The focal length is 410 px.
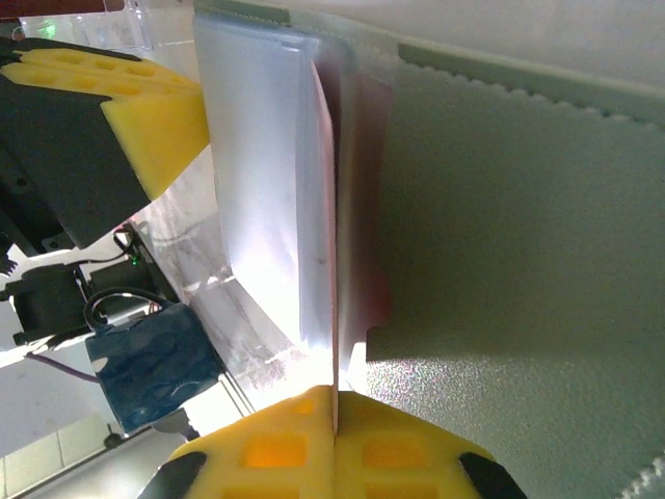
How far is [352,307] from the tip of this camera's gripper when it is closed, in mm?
32

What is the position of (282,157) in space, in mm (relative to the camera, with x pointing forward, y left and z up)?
(104, 13, 24)

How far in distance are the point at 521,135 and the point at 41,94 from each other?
0.421 ft

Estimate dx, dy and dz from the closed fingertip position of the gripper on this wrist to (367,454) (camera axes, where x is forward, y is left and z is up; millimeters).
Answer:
(-25, -5, 2)

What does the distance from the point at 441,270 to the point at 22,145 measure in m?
0.126

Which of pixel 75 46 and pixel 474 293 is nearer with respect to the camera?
pixel 474 293

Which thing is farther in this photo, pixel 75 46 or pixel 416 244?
pixel 75 46

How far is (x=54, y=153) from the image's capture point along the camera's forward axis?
0.125 m

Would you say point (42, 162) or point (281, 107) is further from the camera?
point (42, 162)

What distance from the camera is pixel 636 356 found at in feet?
0.190

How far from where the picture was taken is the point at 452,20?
0.206ft

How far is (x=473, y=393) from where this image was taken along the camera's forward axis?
0.296ft

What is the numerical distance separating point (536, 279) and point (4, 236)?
0.568 feet

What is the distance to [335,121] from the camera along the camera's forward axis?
0.301 feet

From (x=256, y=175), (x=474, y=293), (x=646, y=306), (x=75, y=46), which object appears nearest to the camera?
(x=646, y=306)

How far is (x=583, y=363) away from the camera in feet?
0.214

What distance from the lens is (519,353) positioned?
0.248 feet

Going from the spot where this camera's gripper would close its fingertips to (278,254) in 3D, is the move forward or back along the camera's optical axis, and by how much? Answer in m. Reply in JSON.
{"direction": "forward", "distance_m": 0.031}

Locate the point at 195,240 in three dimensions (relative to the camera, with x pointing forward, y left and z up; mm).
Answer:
(259, 86, 8)

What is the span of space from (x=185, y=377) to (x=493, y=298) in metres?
0.316

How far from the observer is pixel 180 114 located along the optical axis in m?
0.138

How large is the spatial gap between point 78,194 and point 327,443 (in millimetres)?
119

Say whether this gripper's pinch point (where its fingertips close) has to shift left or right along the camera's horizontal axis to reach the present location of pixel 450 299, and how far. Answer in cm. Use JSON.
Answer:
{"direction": "right", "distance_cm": 2.4}

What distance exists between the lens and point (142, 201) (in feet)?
0.465

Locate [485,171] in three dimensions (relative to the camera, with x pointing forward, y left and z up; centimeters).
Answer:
(6.8, -2.6, 1.4)

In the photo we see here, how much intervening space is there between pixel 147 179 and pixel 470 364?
11.6 centimetres

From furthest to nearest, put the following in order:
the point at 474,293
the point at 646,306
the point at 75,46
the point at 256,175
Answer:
the point at 75,46
the point at 256,175
the point at 474,293
the point at 646,306
